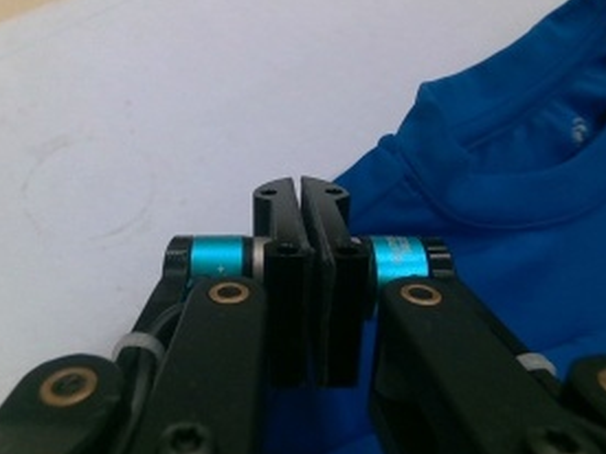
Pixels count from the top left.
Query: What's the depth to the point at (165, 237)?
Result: 169 mm
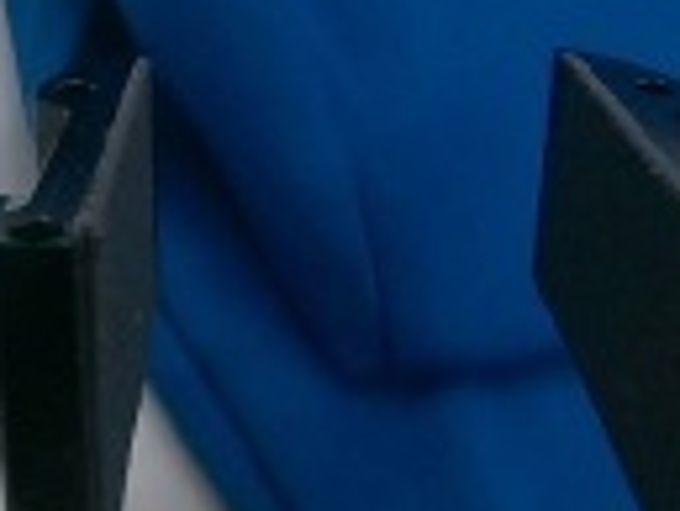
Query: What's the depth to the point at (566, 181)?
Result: 103 mm
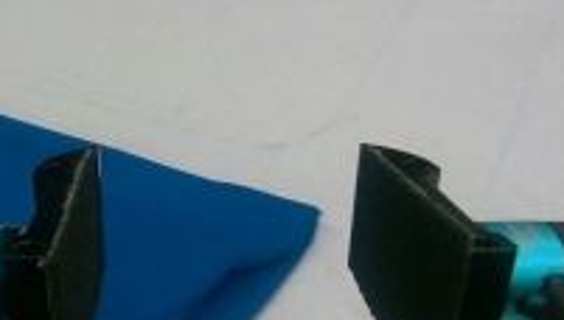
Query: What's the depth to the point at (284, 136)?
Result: 289 mm
